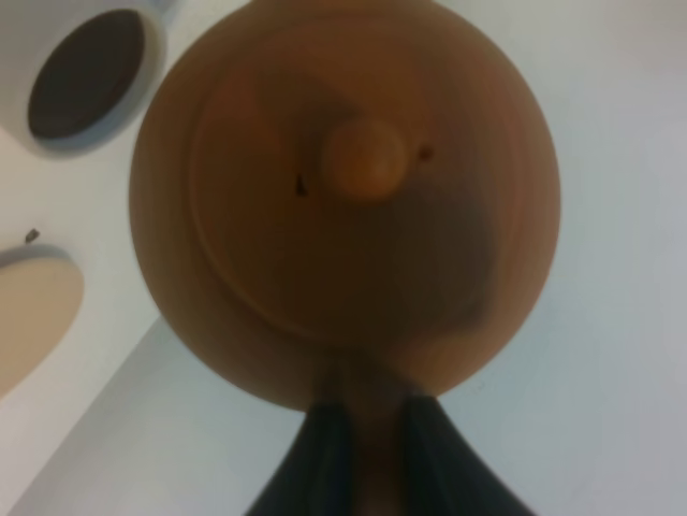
Q: Work out which of the spot at pixel (575, 454) and the spot at pixel (318, 415) is closer to the camera.
A: The spot at pixel (318, 415).
Q: Distance of the spot at pixel (540, 81) from the lens?
A: About 16.6 in.
Q: Is the spot at pixel (406, 421) less than 5 in from the camera?
A: Yep.
Q: How far is the spot at pixel (318, 415) located from the spot at pixel (575, 454)?
A: About 16.3 in.
Q: What's the depth to the spot at pixel (617, 343)?
A: About 17.7 in.
Q: Relative to the camera, is the spot at pixel (25, 267) farther off than the spot at pixel (490, 445)?
A: Nope.
